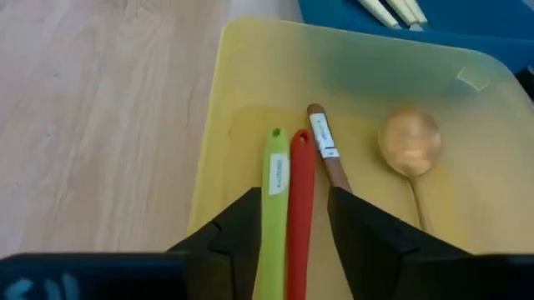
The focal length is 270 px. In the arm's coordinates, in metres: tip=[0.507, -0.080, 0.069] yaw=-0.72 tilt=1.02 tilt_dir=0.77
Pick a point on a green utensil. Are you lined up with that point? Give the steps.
Green utensil: pixel (274, 196)
Where the gripper would land, going straight down: (277, 234)
Gap right in the picture ~ -0.002 m
Gap up in the picture ~ 0.021 m
Picture right, in the arm's axes = (cos(yaw), sin(yaw)) = (cos(-0.72), sin(-0.72)) = (0.752, -0.659)
Picture up, in the arm's axes = (-sin(yaw), cos(yaw)) = (0.659, 0.752)
Move = gap right * picture right + gap up * picture up = -0.002 * (0.752, -0.659) + 0.021 * (0.659, 0.752) = (0.012, 0.017) m
Goal = tip + move = (0.507, -0.080) + (0.012, 0.017) = (0.519, -0.063) m
Length of the move = sqrt(0.012**2 + 0.017**2) = 0.021 m
Lined up (within 0.02 m)? 0.021 >= 0.02, so no
